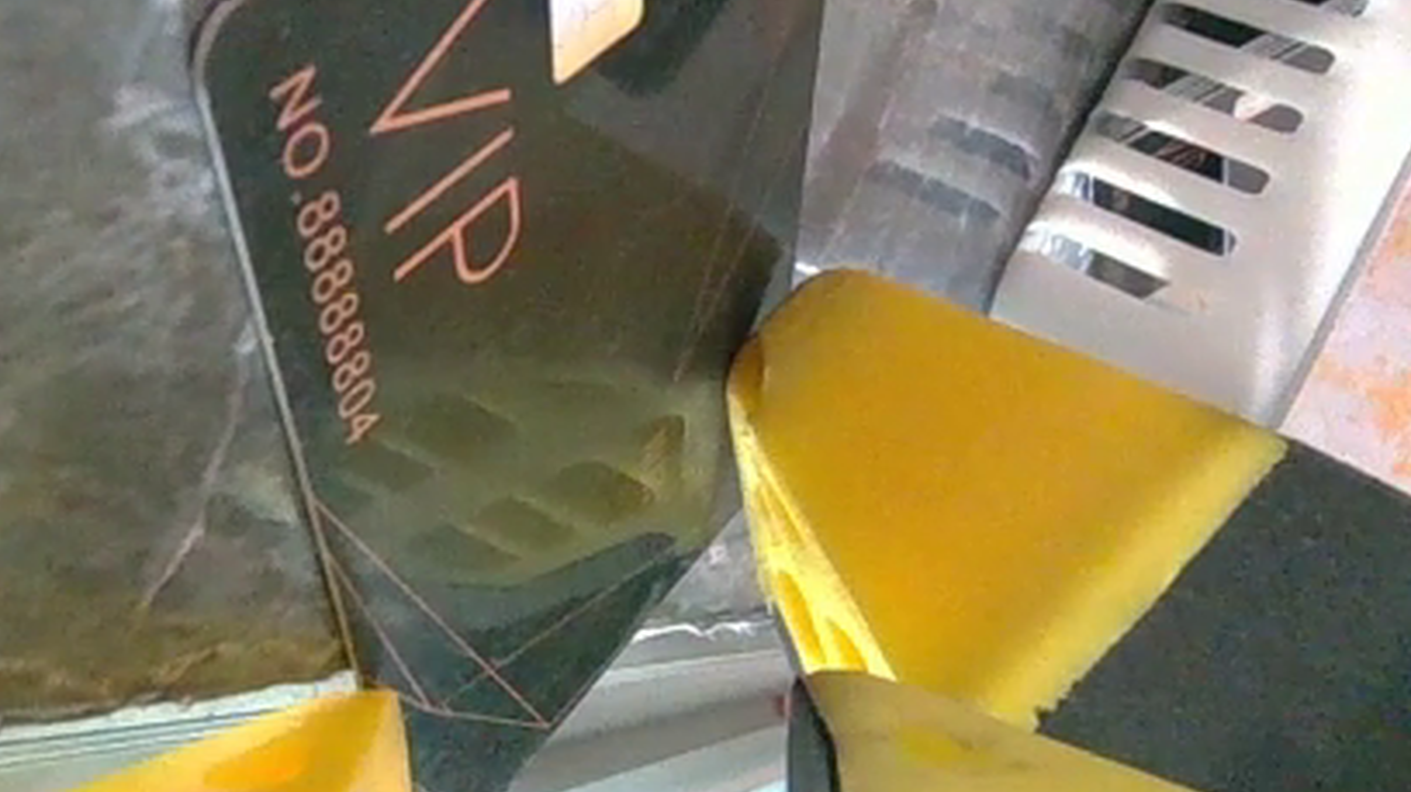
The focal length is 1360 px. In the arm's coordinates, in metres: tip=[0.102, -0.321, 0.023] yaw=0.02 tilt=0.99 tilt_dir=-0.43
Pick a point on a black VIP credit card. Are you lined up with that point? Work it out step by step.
Black VIP credit card: at (506, 119)
Where the gripper would land if lowered straight down: (465, 640)
Offset right in the image: about 0.011 m
Offset up in the image: about 0.042 m
Image right, in the arm's axes = (cos(yaw), sin(yaw)) = (cos(0.02), sin(0.02)) = (1.000, 0.020)
Image up, in the arm's axes = (-sin(yaw), cos(yaw)) = (-0.020, 1.000)
Move = offset right * image right + offset up * image up = 0.011 * (1.000, 0.020) + 0.042 * (-0.020, 1.000) = (0.010, 0.042) m
Target = tip + move = (0.102, -0.321) + (0.010, 0.042) = (0.112, -0.279) m
Length of the move = sqrt(0.010^2 + 0.042^2) = 0.043 m
Lined up (within 0.02 m)? 0.043 >= 0.02, so no
